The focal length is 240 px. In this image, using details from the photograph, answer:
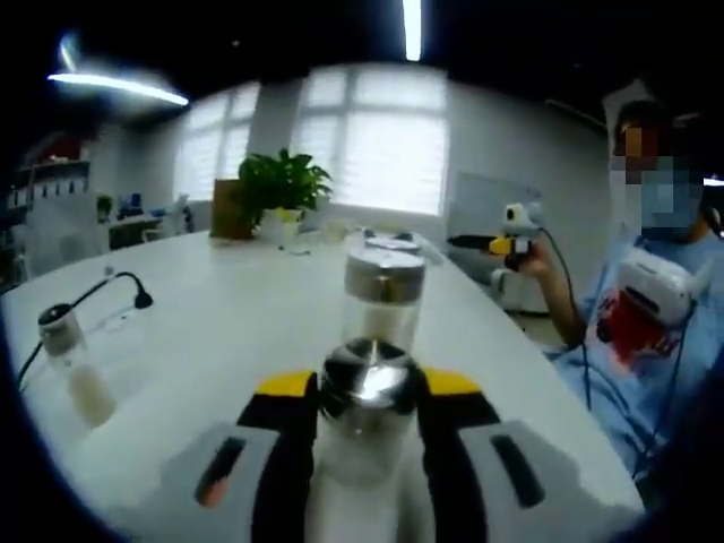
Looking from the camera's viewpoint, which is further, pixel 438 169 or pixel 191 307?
pixel 438 169

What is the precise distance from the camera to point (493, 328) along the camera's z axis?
1.107 ft

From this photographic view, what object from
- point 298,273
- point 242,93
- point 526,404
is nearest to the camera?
point 526,404

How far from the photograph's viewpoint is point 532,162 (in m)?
1.98

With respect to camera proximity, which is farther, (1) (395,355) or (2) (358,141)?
(2) (358,141)

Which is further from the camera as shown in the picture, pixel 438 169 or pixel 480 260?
pixel 438 169

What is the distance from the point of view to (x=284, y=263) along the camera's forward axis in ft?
1.94

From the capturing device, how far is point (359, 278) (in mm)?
146

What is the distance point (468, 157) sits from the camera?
2121 millimetres

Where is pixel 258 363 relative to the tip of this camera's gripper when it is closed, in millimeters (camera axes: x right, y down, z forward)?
(-107, 45, 80)

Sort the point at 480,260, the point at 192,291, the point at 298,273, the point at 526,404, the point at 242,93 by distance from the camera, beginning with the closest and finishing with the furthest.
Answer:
1. the point at 526,404
2. the point at 192,291
3. the point at 298,273
4. the point at 480,260
5. the point at 242,93

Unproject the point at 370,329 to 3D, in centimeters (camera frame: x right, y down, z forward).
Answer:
(0.1, 3.9, 14.7)

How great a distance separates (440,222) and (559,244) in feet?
4.91

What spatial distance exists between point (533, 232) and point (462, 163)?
2125 mm

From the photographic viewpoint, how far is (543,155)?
1.93m

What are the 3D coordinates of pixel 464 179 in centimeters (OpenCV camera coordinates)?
(85.4, -79.6, 187.6)

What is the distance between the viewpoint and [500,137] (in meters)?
2.00

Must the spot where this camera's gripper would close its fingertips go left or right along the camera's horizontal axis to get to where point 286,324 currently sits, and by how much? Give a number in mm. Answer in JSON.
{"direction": "left", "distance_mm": 106}

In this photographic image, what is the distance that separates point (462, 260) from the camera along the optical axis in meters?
1.86

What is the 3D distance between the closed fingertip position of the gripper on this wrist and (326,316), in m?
0.22

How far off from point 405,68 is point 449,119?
2.730ft

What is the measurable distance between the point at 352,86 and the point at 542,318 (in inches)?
139.84

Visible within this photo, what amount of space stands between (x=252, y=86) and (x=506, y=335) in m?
3.75

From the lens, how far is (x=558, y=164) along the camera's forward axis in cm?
189.9

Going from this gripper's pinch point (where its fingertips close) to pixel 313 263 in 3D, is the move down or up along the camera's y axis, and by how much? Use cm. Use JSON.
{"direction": "up", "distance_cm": 6.6}

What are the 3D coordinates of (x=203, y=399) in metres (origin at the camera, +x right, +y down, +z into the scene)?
(-0.137, 0.109, 0.137)

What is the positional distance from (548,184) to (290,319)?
9.536ft
